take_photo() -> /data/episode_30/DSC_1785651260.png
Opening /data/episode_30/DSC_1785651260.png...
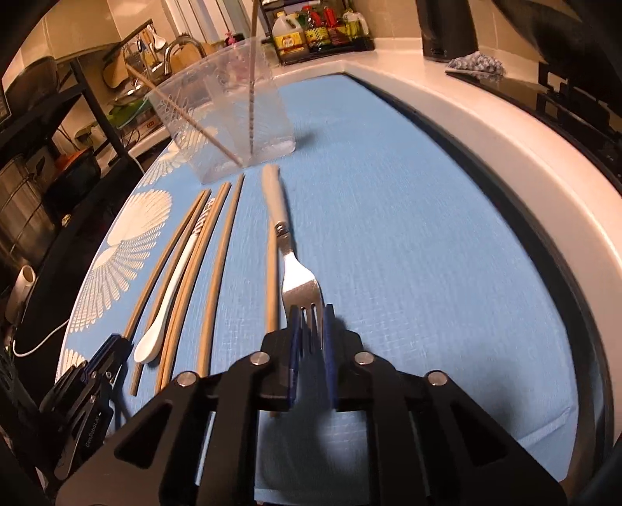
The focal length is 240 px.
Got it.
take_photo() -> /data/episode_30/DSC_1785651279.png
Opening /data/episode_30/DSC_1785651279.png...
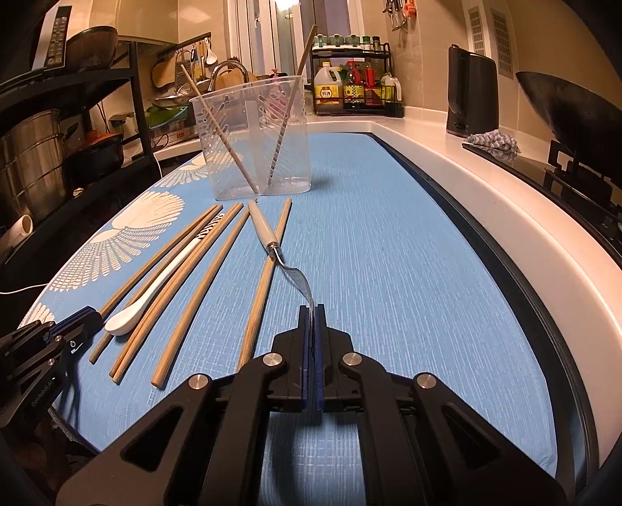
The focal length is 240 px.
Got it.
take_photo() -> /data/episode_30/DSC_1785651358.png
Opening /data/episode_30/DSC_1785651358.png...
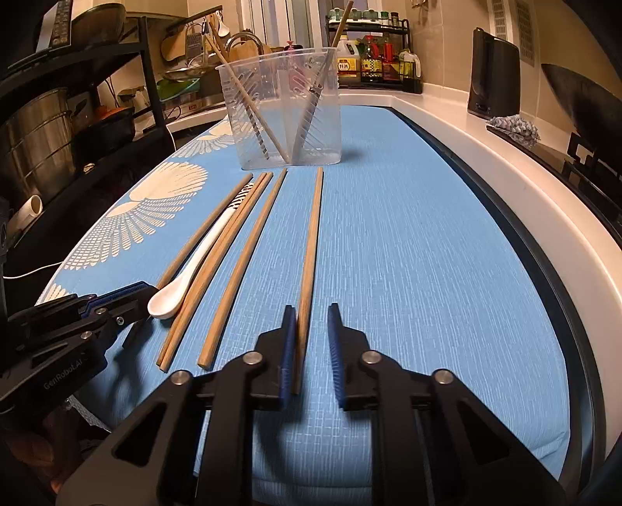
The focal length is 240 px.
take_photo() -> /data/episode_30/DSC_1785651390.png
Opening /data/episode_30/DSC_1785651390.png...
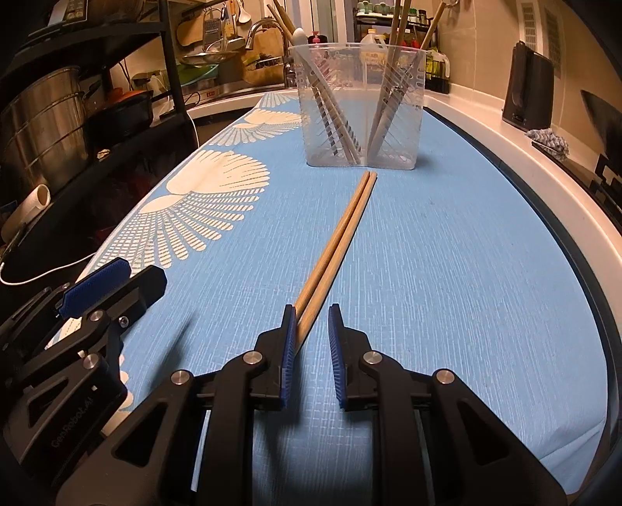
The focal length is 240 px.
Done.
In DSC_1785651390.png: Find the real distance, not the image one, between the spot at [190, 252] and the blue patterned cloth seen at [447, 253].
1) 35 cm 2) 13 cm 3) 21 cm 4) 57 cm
3

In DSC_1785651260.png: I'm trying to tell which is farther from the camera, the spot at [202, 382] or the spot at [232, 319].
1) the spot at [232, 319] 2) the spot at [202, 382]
1

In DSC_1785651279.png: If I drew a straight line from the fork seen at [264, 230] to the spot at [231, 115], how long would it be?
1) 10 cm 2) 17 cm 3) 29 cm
2

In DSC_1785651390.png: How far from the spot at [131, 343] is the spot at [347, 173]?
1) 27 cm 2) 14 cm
1

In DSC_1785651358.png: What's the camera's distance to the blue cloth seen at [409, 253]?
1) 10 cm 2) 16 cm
2

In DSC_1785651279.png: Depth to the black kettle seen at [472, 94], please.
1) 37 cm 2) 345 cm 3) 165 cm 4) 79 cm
1

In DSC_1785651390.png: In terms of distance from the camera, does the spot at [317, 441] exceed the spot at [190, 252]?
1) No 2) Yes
1

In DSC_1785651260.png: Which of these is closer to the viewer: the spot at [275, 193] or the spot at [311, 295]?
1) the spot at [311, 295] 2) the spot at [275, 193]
1

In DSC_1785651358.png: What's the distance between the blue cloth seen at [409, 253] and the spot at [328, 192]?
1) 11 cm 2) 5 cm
1

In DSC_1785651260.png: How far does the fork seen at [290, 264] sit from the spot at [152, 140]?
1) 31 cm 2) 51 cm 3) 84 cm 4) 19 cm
3

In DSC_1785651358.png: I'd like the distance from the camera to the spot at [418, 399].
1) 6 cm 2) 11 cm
1

